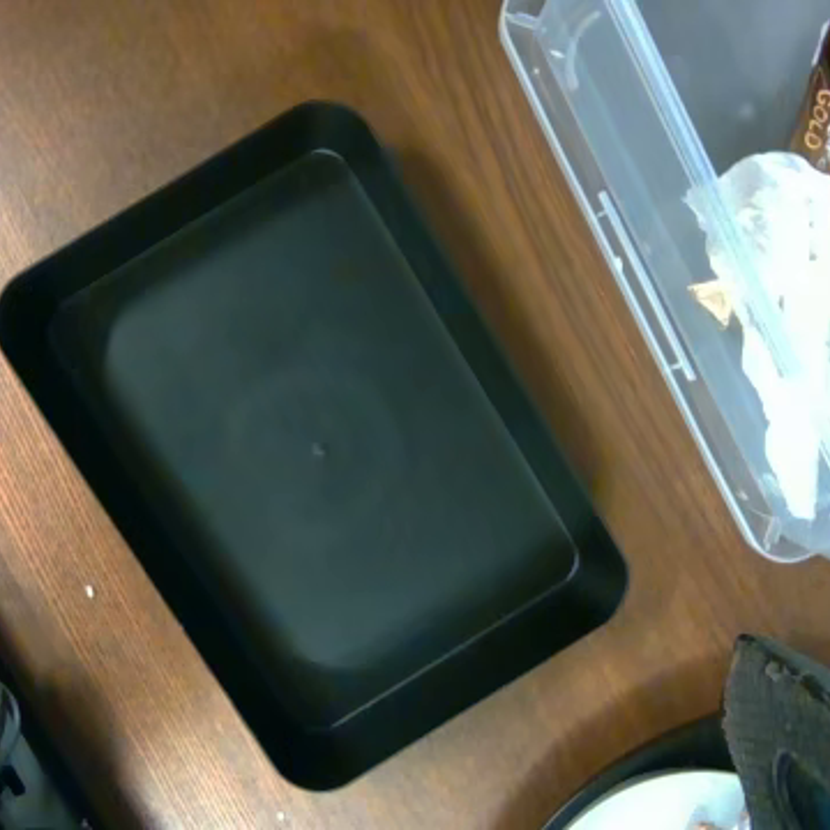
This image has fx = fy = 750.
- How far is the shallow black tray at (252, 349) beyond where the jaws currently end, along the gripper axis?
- 27 centimetres
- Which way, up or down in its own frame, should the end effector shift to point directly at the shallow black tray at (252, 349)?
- down
